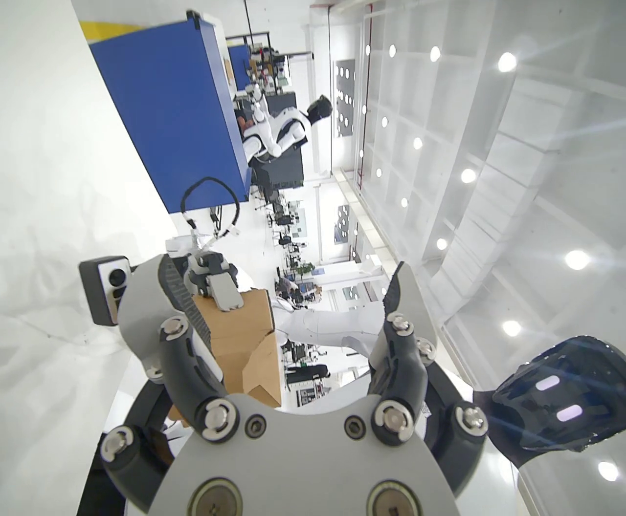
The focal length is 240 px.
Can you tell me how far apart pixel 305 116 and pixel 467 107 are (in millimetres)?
3325

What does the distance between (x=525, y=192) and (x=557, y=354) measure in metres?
4.218

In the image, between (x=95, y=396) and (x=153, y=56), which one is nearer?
(x=95, y=396)

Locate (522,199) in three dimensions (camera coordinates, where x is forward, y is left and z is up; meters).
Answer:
(3.323, -3.260, 0.978)

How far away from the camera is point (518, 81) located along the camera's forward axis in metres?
3.076

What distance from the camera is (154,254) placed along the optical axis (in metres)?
0.503

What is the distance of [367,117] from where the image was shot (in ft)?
21.370

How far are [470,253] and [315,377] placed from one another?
4.096 meters

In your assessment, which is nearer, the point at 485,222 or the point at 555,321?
the point at 555,321

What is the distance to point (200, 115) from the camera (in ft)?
2.609

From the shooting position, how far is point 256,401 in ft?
0.215

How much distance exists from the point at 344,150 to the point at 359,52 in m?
2.393

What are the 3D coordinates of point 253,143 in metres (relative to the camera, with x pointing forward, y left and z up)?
(2.191, 0.487, 1.141)

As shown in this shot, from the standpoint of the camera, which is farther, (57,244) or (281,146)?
(281,146)

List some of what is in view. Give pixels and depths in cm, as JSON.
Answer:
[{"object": "carton", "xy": [244, 337], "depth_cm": 17.0}]

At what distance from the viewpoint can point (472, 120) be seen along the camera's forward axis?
373.9 cm

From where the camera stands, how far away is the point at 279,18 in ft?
16.572

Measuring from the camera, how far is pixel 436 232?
5.075 metres
